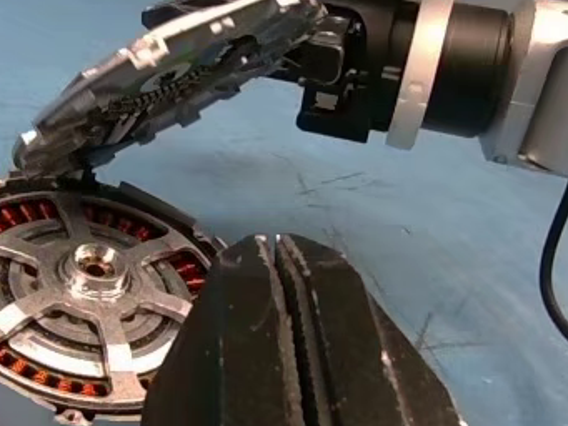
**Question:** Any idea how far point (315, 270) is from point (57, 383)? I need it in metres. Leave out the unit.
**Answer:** 0.086

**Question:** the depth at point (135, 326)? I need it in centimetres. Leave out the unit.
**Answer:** 16.6

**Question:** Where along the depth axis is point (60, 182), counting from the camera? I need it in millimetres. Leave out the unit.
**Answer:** 193

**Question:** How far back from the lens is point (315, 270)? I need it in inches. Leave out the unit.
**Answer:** 3.3

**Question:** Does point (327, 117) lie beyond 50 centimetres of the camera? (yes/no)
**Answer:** no

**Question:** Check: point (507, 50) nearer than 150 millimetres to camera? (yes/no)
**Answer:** no

